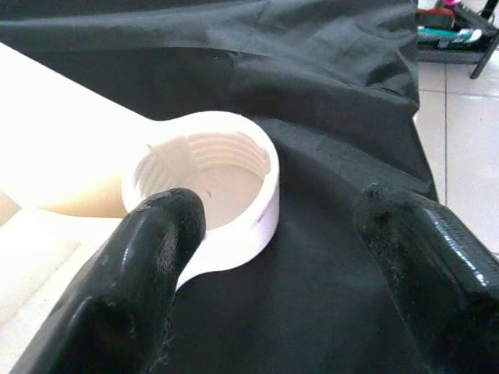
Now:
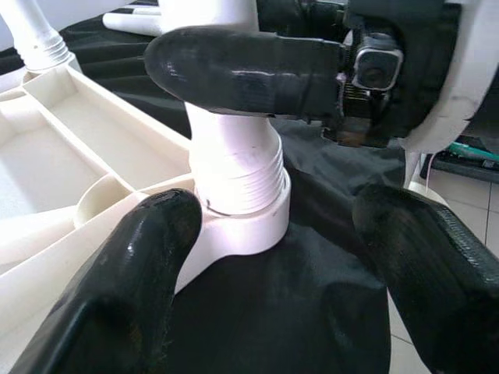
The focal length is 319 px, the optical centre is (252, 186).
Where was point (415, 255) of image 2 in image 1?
on the gripper
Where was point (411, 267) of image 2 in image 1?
on the gripper
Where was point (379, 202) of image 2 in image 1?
on the gripper
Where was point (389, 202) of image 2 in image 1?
on the gripper
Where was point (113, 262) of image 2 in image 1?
on the gripper
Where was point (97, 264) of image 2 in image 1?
on the gripper
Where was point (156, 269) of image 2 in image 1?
on the gripper
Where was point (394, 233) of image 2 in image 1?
on the gripper
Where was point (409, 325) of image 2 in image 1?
on the gripper
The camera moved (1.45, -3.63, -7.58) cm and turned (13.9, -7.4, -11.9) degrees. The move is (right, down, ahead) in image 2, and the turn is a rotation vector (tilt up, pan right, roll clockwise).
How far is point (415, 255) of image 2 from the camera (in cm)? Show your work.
Same point in image 1: it moves with the camera, so can't triangulate
Depth ≈ 6.9 cm
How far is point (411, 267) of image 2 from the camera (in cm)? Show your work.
Same point in image 1: it moves with the camera, so can't triangulate
Depth ≈ 7.0 cm
